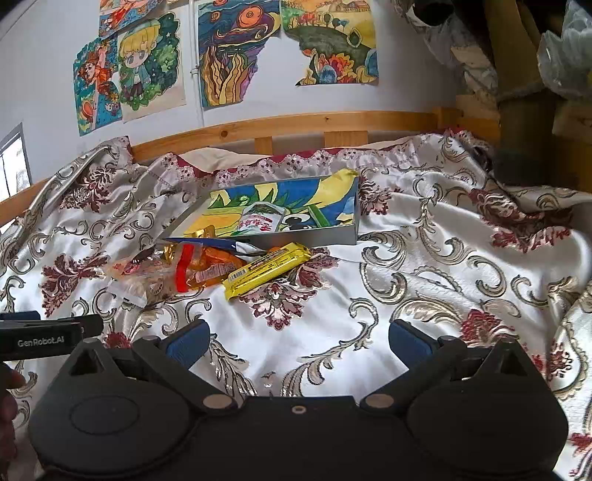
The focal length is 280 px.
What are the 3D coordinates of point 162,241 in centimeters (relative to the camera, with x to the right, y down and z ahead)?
(-23.9, -2.4, 44.2)

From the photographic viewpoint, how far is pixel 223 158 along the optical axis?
70.2 centimetres

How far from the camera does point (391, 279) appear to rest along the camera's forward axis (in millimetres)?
285

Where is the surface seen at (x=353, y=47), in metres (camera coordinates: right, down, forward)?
(0.155, -0.592, 0.615)

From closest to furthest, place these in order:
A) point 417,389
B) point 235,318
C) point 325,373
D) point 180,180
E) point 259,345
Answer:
1. point 417,389
2. point 325,373
3. point 259,345
4. point 235,318
5. point 180,180

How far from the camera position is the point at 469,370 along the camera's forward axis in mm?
71

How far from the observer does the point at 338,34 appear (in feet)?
1.96

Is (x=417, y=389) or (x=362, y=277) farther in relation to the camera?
(x=362, y=277)

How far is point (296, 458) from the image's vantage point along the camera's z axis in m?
0.04

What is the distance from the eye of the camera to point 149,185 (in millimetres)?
615

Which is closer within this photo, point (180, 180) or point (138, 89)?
point (180, 180)

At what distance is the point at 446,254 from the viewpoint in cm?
33.6

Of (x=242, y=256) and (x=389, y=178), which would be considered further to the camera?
(x=389, y=178)

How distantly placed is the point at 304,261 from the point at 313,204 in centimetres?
24.6

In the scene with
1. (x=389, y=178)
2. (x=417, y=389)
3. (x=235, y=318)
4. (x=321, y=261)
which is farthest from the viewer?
(x=389, y=178)

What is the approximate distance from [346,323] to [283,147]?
0.59 m

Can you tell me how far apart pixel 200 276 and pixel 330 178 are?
369mm

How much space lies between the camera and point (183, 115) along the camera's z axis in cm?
73.3

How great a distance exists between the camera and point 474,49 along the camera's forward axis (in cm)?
33.4

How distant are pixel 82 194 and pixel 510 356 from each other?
781 mm

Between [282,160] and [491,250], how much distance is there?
49.2 cm

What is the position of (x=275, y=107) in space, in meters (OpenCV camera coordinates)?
(-0.071, -0.428, 0.721)

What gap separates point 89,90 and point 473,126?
1.26 meters
